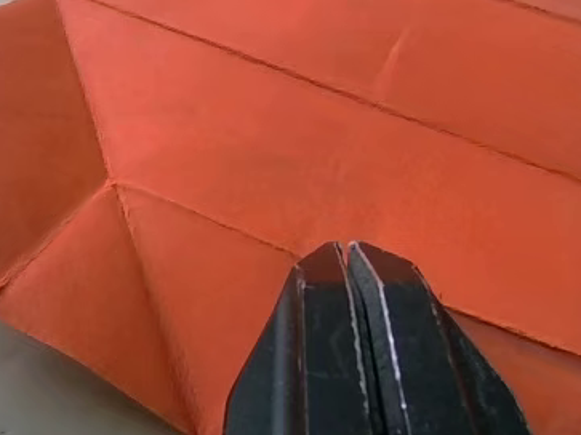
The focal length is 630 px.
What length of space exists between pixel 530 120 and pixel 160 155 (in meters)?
0.07

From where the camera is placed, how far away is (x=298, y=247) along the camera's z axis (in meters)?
0.11

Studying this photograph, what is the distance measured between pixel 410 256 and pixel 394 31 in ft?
0.18

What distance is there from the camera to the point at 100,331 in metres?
0.09

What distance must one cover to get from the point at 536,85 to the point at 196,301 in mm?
81

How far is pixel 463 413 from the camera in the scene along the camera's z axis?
0.198 feet

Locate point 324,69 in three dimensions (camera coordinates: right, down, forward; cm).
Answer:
(0.7, -3.0, 12.9)

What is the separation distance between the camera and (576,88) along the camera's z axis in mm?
127

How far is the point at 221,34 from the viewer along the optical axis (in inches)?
5.25

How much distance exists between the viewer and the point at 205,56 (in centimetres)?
13.0

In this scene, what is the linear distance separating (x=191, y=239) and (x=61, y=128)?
0.03 m

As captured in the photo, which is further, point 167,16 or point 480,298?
point 167,16

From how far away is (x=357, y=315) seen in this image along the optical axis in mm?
71

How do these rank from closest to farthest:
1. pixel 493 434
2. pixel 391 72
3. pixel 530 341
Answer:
pixel 493 434, pixel 530 341, pixel 391 72

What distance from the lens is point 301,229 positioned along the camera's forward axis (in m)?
0.11

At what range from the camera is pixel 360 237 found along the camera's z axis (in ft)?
0.36

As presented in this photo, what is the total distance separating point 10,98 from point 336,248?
6.6cm

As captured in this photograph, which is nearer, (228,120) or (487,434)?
(487,434)

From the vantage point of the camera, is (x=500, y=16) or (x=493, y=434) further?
(x=500, y=16)

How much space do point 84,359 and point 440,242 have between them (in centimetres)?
6.1

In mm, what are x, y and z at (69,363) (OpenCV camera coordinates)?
(-32, 21, 92)

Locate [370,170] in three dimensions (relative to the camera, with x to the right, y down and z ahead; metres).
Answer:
(0.015, -0.009, 0.117)

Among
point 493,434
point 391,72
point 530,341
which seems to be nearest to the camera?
point 493,434
